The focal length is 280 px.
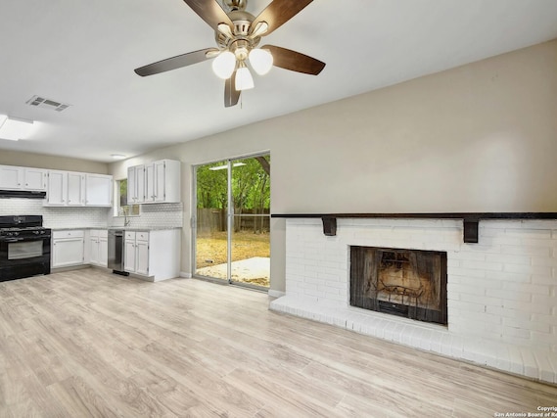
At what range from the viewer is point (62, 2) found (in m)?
1.78

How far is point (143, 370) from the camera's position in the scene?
7.01ft

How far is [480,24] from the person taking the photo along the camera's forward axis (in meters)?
2.20

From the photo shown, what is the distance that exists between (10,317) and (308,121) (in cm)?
441

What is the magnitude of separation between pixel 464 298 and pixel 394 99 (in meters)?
2.11

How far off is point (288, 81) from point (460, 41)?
1.54 metres

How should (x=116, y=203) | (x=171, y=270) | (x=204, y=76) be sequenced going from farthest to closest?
(x=116, y=203), (x=171, y=270), (x=204, y=76)

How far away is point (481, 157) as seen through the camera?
2.68 m

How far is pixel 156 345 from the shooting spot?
8.36 feet

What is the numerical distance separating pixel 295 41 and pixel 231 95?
27.5 inches

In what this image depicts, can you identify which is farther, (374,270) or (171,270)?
(171,270)

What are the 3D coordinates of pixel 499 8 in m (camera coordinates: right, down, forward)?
(1.55, -1.41, 2.04)

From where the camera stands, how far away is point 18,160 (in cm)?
573

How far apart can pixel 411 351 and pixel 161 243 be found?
14.1 ft

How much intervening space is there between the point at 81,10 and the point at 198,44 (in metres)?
0.82

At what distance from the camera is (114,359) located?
7.47 ft

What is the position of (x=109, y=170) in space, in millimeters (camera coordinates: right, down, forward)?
(-4546, -1022, 7248)

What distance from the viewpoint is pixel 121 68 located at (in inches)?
103

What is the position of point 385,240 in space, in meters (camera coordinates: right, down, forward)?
(1.12, 0.33, 3.00)

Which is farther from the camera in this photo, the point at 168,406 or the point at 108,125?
the point at 108,125

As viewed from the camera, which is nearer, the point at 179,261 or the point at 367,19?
the point at 367,19

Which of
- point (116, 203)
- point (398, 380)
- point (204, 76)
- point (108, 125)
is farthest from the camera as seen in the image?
point (116, 203)

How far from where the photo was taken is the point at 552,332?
89.1 inches
